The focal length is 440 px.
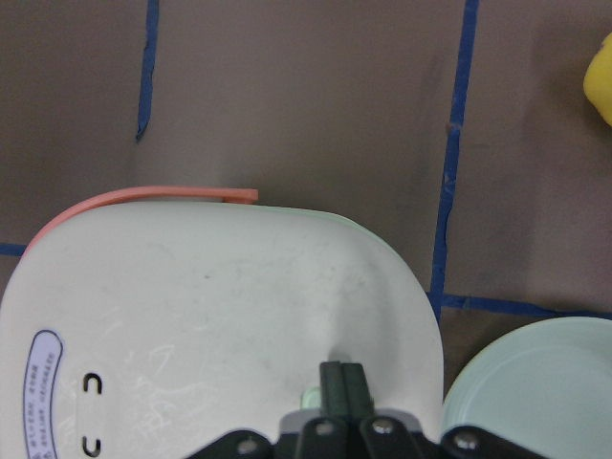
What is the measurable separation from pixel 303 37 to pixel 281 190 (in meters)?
0.12

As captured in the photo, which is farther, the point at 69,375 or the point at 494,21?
the point at 494,21

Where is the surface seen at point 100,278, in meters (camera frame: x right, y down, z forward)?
(-0.086, 0.021, 0.179)

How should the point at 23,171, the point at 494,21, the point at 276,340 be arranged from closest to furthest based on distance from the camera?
the point at 276,340 → the point at 494,21 → the point at 23,171

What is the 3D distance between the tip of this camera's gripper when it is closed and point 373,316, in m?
0.03

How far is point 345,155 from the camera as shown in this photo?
34.3 centimetres

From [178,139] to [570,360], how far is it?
0.35m

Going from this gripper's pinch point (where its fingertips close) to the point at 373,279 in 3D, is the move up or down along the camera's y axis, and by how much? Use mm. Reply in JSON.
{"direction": "up", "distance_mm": 39}

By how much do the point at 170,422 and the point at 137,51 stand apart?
0.29 meters

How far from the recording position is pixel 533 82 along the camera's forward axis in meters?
0.33

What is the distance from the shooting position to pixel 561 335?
0.32 meters

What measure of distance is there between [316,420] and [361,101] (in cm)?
26.9

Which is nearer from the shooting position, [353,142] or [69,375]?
[69,375]

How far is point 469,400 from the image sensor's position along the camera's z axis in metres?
0.33

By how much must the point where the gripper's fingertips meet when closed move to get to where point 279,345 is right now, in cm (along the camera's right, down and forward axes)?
(-2.3, -1.3, 1.3)

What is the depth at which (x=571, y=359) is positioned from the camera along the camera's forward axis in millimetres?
330

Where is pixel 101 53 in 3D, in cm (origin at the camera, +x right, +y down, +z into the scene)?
(-16.8, -13.9, 35.3)

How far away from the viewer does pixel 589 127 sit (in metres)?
0.33

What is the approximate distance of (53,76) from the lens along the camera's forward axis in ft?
1.17

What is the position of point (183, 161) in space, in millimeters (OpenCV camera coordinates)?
(-103, -52, 354)

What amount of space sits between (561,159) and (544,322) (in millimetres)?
122

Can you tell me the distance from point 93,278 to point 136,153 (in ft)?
0.66

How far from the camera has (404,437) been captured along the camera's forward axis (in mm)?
110

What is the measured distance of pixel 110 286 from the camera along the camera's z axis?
179 millimetres

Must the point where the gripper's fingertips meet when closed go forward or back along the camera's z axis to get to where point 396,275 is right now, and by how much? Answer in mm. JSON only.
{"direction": "forward", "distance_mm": 20}

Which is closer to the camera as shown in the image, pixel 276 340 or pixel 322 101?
pixel 276 340

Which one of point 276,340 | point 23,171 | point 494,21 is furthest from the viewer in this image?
point 23,171
